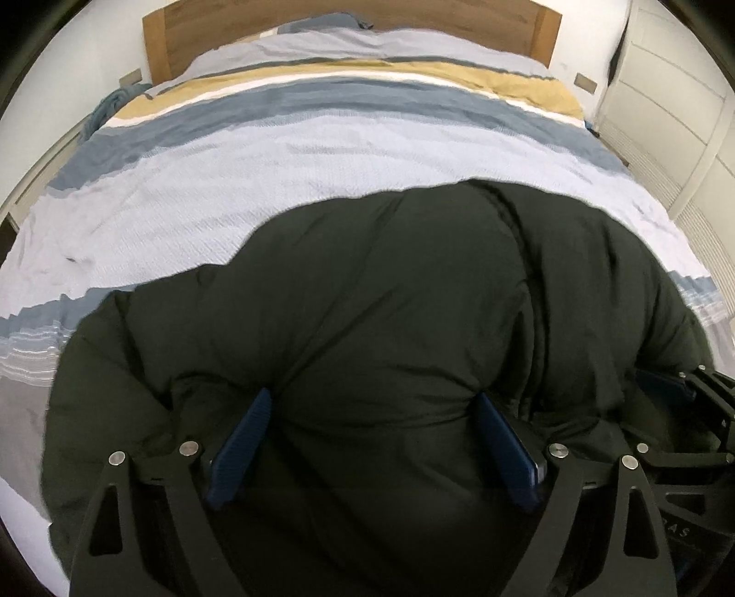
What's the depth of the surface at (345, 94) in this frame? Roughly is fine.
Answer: 41 centimeters
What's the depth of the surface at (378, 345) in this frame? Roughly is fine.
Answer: 10 centimeters
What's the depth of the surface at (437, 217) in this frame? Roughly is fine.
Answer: 11 centimeters
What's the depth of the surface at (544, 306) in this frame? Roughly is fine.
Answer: 10 centimeters
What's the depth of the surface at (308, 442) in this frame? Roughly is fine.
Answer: 10 centimeters
